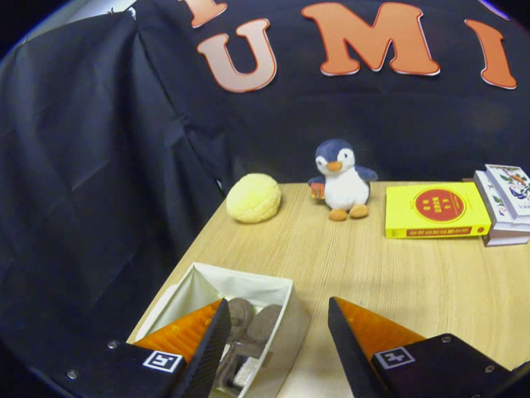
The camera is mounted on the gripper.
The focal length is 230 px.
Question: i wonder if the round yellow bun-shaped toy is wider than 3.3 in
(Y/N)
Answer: Y

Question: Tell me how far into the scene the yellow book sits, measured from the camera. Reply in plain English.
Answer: Approximately 18.0 in.

